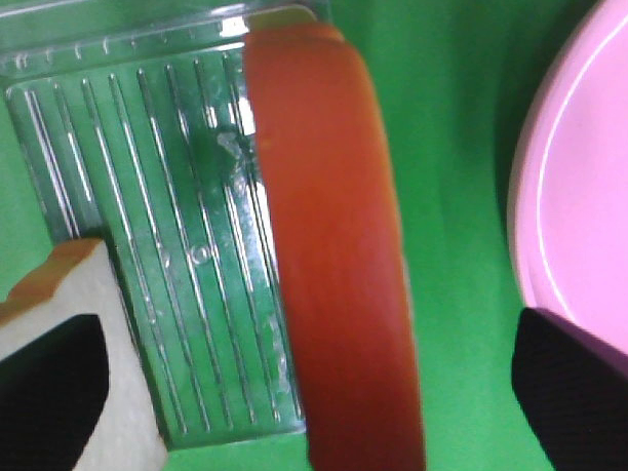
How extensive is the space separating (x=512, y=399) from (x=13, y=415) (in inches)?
8.41

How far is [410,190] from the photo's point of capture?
208 mm

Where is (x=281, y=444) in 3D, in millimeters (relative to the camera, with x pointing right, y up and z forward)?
(-15, -99, 247)

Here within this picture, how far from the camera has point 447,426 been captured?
0.800 ft

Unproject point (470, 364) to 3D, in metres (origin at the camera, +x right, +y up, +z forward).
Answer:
(0.071, -0.058, 0.234)

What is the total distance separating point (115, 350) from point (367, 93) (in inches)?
6.89

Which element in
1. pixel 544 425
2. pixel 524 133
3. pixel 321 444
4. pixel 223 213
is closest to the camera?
pixel 321 444

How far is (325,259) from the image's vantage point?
7.2cm

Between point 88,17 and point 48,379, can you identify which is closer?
point 48,379

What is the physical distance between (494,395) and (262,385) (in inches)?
4.20

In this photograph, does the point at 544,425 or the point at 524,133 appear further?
the point at 524,133

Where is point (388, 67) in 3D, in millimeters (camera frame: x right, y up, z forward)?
(29, 65, 193)

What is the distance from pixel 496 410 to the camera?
241mm

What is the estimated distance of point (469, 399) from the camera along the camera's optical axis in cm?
23.9

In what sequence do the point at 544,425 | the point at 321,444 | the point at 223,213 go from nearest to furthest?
the point at 321,444 → the point at 544,425 → the point at 223,213

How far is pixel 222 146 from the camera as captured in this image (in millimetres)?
201

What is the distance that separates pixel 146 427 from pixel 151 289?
2.41 inches

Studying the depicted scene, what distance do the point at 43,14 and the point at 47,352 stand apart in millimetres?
146

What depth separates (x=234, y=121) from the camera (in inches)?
7.78

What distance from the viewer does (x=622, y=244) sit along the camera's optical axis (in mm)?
204

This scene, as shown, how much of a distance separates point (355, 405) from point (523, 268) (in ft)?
0.421

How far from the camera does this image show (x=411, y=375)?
7.9 centimetres

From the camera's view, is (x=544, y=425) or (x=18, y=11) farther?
(x=18, y=11)
